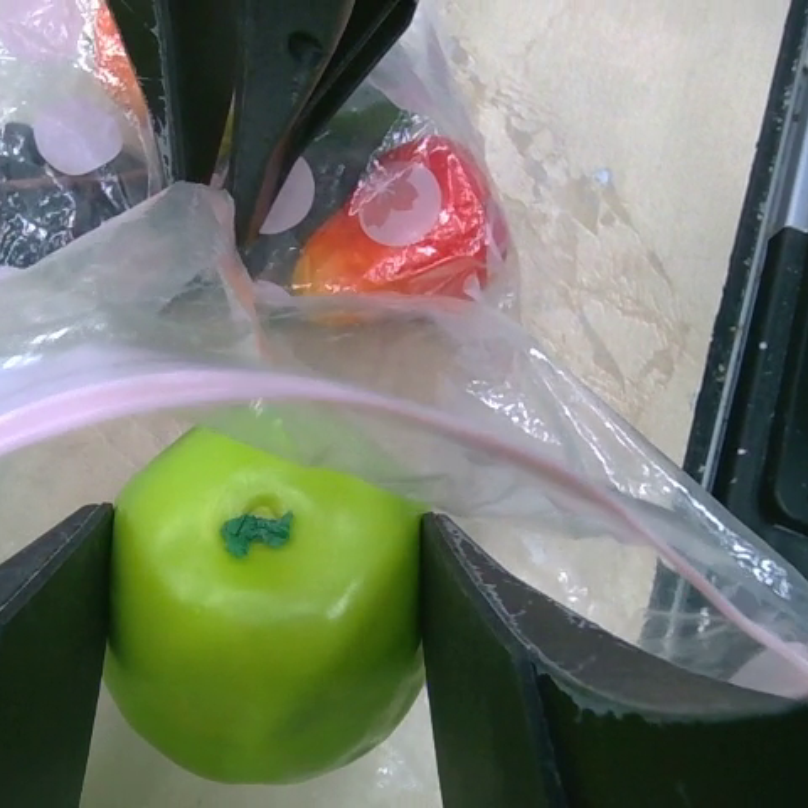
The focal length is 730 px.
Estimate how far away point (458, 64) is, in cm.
32.5
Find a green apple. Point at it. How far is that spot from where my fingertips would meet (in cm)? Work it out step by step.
Where the fingertips would meet: at (269, 527), depth ≈ 14.8 cm
Green apple: at (263, 674), depth ≈ 12.0 cm
Forward = object depth - fingertip depth = 12.0 - 14.8 = -2.8 cm
Right of the fingertips ≈ 0.0 cm
Down from the fingertips ≈ 2.0 cm
Total distance = √(forward² + right² + down²) = √((-2.8)² + 0.0² + 2.0²) = 3.4 cm
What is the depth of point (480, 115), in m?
0.32
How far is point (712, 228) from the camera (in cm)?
30.8
